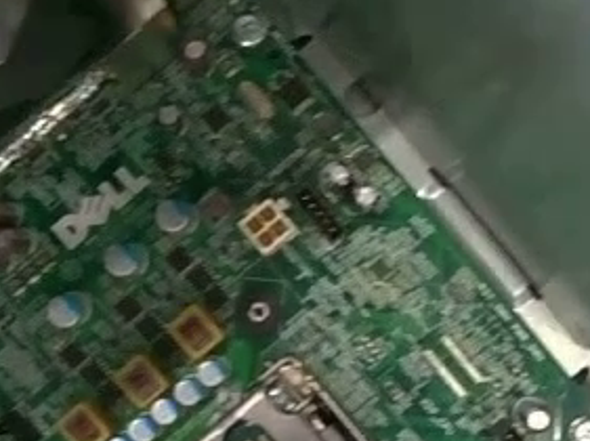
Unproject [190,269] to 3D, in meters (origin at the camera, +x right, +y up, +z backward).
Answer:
(-0.027, -0.013, -0.211)

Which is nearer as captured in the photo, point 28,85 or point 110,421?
point 28,85

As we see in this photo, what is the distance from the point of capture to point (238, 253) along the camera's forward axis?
0.695ft

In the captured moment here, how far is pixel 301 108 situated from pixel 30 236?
0.251ft

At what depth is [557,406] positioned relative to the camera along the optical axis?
20.7 centimetres

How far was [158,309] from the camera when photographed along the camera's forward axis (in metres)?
0.211

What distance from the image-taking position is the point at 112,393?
0.209 m

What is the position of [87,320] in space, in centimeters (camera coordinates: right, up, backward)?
(-5.3, -2.6, -21.1)

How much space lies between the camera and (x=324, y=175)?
0.692 feet

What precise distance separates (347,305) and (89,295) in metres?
0.066

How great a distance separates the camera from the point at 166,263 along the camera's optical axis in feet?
0.696

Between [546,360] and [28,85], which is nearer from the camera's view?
[28,85]

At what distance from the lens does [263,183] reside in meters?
0.213

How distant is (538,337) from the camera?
215mm

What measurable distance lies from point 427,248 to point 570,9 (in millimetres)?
116

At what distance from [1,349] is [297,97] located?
99 mm

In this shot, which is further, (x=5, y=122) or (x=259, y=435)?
(x=259, y=435)
